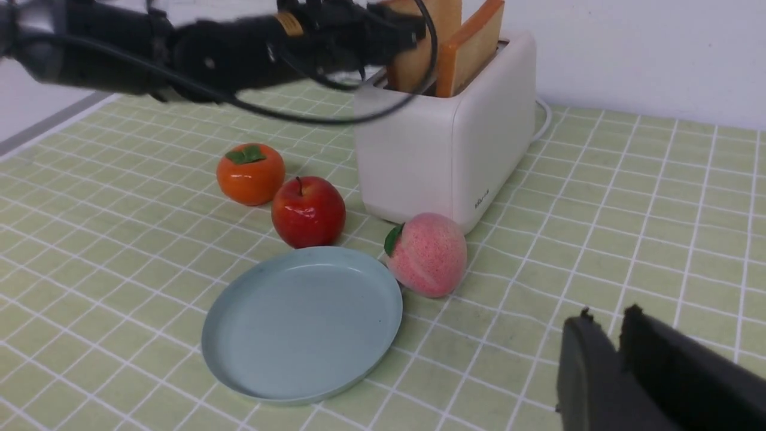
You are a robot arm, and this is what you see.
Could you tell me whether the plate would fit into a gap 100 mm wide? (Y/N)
N
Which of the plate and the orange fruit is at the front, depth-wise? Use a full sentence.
Out of the plate and the orange fruit, closest to the camera is the plate.
